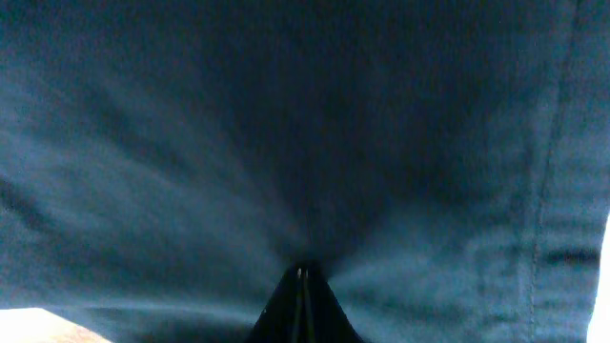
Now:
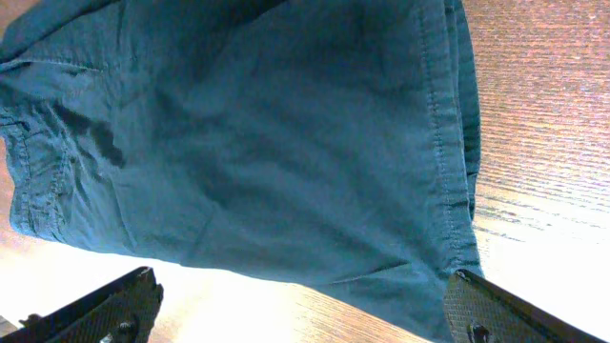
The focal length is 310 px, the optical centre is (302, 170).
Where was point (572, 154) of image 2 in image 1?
out of view
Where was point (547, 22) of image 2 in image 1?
out of view
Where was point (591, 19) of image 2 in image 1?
out of view
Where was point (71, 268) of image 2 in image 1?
out of view
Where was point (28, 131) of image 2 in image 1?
out of view
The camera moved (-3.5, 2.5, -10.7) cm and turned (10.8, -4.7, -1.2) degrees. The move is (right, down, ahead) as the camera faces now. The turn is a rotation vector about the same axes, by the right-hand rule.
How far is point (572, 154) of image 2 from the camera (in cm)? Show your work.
In image 1: out of view, so can't triangulate
Depth by eye ≈ 15.7 cm
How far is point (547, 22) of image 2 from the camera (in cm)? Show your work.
In image 1: out of view, so can't triangulate
Depth by eye ≈ 15.1 cm
